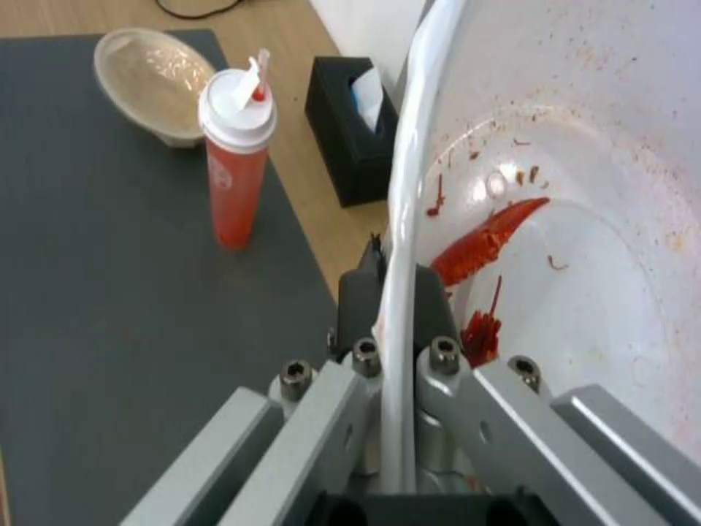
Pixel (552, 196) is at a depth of 0.17 metres.
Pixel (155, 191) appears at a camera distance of 0.54 metres.
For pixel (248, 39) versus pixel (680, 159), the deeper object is pixel (248, 39).
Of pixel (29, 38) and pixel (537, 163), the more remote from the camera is pixel (29, 38).
